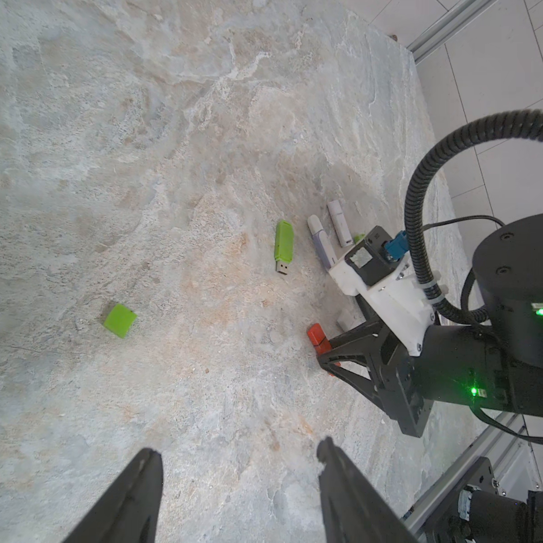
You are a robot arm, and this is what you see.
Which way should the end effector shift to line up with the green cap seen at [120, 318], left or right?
Left.
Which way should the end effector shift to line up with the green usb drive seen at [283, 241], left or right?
Right.
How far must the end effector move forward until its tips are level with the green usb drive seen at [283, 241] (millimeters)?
235 millimeters.
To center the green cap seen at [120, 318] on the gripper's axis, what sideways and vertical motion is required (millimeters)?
84 millimeters to the left and 26 millimeters down.
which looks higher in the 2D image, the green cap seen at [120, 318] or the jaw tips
The green cap seen at [120, 318].
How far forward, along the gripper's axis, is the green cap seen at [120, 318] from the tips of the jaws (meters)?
0.115 meters.
